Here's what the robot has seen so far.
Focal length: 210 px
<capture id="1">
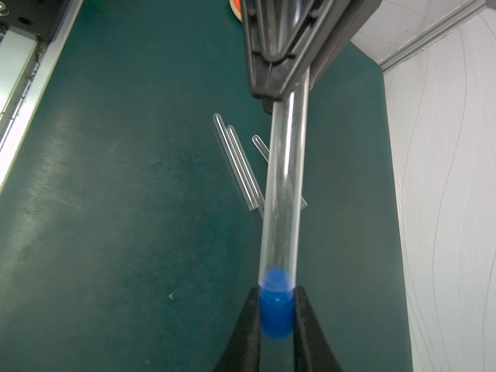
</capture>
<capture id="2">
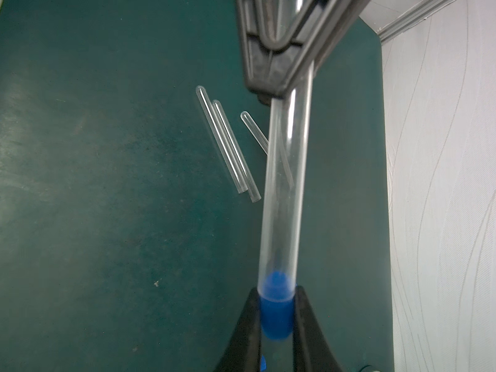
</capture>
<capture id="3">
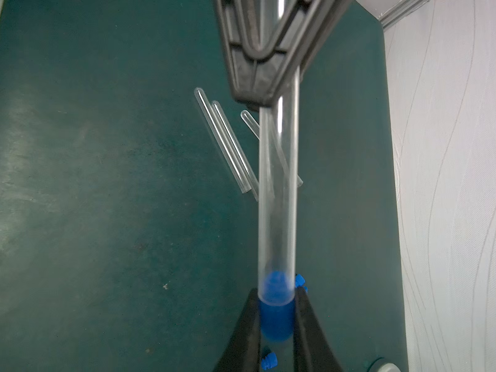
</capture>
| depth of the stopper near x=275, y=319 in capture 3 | 89 mm |
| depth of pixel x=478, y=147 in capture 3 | 390 mm |
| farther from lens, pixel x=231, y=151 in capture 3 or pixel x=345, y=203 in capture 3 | pixel x=345, y=203 in capture 3 |
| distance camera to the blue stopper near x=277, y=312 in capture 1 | 99 mm |
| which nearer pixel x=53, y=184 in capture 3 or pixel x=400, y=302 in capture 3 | pixel x=53, y=184 in capture 3 |
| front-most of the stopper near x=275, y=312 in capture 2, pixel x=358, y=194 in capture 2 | the stopper near x=275, y=312 in capture 2 |
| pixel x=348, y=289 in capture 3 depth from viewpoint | 411 mm |
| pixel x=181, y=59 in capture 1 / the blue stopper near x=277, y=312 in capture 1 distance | 354 mm |
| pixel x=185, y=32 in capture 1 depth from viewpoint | 347 mm |
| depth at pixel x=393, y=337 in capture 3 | 468 mm |
